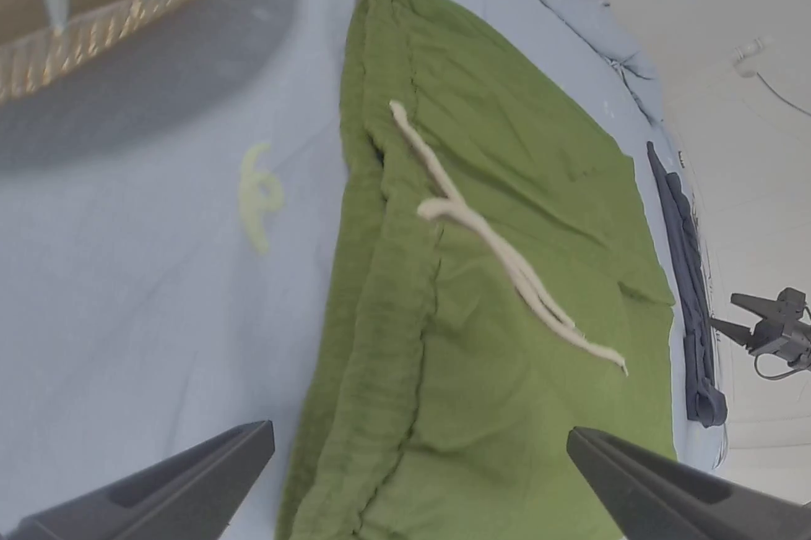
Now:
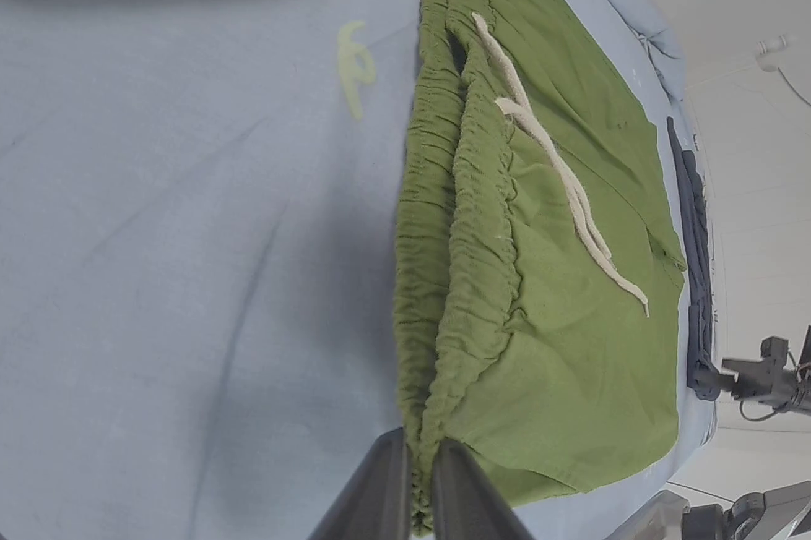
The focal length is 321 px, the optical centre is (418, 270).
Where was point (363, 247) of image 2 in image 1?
[274, 383]
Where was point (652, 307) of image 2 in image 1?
[631, 365]
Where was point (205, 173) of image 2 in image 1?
[123, 334]
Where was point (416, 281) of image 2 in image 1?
[316, 421]
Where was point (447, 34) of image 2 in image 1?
[365, 133]
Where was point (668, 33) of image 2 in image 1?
[640, 55]
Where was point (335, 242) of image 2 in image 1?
[246, 383]
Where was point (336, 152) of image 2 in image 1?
[241, 293]
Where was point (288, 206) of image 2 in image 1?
[197, 355]
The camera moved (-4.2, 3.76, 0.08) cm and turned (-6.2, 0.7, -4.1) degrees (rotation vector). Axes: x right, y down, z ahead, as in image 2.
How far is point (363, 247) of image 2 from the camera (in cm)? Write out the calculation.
Same point in image 1: (274, 383)
Lens distortion: too large to triangulate
Estimated depth ≈ 12.3 cm
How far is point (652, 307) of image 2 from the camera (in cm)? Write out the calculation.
Same point in image 1: (631, 365)
Lens distortion: too large to triangulate
Estimated depth ≈ 29.4 cm
